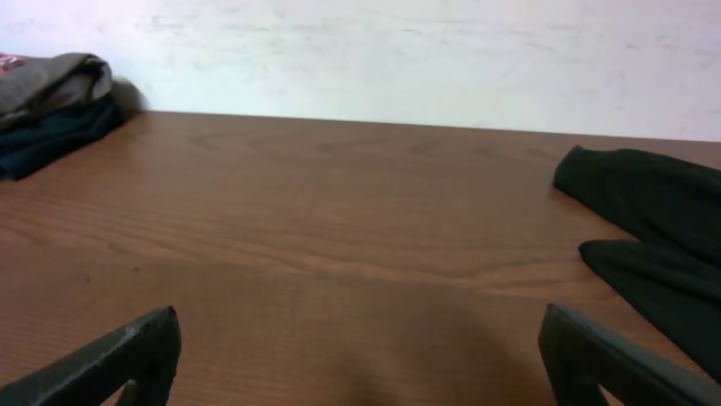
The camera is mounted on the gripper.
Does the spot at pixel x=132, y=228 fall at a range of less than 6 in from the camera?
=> nope
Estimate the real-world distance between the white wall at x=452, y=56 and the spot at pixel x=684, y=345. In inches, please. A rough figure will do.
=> 16 in
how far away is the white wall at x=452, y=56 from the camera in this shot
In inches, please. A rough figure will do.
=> 21 in
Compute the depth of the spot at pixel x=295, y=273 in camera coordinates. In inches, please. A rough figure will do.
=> 13 in
